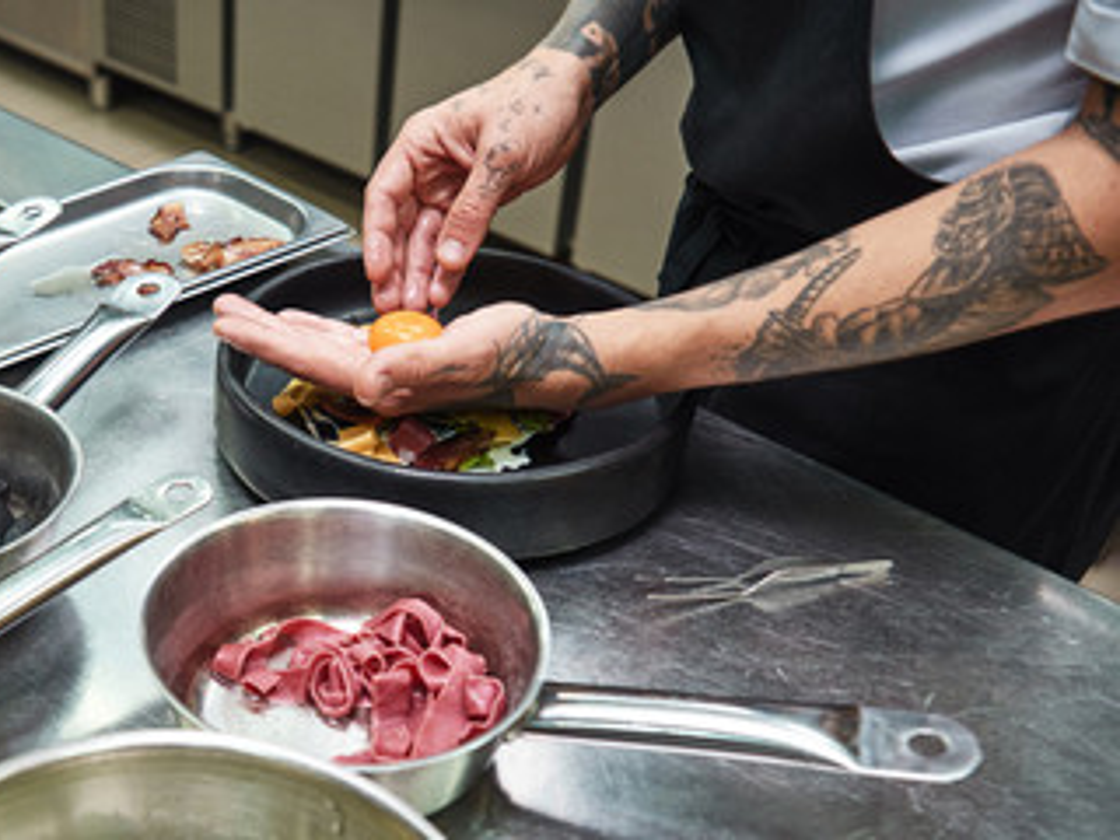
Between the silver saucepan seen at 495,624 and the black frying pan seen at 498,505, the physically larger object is the silver saucepan.
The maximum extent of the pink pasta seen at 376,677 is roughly 0.12 m.
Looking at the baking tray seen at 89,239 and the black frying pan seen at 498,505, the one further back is the baking tray.
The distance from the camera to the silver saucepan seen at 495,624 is 0.80 m.
